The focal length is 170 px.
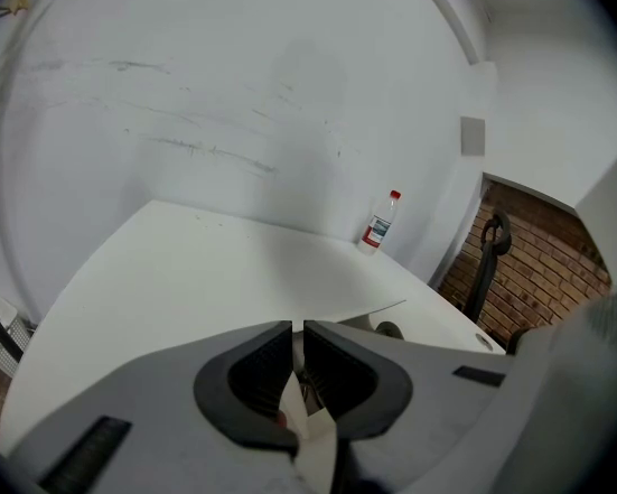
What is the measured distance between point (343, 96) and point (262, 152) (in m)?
0.29

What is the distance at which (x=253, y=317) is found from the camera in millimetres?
191

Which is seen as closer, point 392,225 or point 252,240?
point 252,240

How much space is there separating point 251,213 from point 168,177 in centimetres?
22.3

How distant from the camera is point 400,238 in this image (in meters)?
0.81

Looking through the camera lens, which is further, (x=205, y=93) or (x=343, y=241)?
(x=343, y=241)

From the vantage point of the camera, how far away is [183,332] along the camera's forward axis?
134 mm

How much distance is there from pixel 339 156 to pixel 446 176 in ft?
2.59

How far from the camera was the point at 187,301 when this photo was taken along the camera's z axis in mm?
163

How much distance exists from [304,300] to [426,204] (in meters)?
0.88

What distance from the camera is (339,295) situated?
0.30m

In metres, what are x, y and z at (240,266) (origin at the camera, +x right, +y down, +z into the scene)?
(-0.109, 0.032, 0.259)

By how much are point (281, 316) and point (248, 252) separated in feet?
0.46

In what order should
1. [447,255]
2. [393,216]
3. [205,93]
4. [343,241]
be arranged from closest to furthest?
1. [205,93]
2. [393,216]
3. [343,241]
4. [447,255]

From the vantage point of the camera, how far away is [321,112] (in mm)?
369

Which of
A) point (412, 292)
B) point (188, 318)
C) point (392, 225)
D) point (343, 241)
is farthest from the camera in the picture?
point (392, 225)

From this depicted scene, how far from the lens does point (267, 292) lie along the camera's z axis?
0.24 meters

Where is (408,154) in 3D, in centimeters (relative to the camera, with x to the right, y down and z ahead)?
(40.8, -36.5, 57.2)

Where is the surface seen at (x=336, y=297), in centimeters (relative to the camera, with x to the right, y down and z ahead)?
(5.0, 9.0, 29.6)

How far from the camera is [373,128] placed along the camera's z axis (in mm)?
455

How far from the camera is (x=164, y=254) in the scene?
19.5 centimetres

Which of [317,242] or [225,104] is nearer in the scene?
[225,104]

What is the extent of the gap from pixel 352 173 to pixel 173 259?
51.9cm
